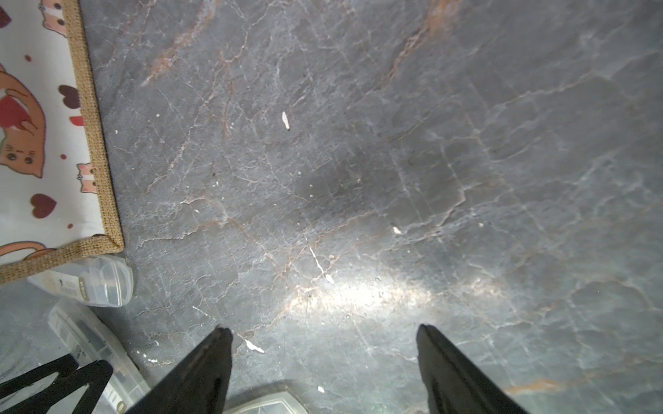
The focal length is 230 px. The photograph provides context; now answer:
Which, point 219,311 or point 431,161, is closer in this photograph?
point 431,161

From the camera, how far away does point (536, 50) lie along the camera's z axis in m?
0.090

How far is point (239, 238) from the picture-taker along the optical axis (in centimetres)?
15.6

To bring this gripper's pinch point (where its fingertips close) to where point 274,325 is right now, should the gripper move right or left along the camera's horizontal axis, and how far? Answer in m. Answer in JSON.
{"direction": "left", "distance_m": 0.035}

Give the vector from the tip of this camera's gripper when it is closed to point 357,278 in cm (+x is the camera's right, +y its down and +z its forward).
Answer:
(1.8, -1.2, 3.8)

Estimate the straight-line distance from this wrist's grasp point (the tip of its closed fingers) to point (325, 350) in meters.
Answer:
0.066

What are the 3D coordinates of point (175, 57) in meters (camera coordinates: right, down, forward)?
(-0.093, -0.087, 0.145)

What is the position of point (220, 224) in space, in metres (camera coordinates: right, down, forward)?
(-0.072, 0.011, 0.159)

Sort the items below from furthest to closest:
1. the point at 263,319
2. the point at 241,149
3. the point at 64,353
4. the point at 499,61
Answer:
1. the point at 64,353
2. the point at 263,319
3. the point at 241,149
4. the point at 499,61

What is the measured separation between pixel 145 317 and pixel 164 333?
2.5cm

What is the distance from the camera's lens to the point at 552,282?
0.103 m

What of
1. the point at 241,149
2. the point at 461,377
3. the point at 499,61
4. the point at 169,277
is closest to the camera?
the point at 461,377

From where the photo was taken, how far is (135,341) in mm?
222

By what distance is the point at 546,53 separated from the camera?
0.089m

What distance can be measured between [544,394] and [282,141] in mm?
179

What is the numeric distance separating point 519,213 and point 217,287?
0.187m

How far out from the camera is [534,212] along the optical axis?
0.329ft

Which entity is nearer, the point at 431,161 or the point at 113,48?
the point at 431,161

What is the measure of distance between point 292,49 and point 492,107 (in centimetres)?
9.8

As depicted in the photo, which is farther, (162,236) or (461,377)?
(162,236)

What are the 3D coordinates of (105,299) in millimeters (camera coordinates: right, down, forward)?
(-185, 73, 195)

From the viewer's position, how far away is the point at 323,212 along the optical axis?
133 mm

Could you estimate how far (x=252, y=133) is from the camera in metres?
0.138

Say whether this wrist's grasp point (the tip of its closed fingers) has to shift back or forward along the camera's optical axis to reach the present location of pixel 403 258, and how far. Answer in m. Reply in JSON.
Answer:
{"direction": "forward", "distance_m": 0.027}

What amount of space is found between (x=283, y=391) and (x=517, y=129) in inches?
8.06

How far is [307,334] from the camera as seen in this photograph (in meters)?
0.153
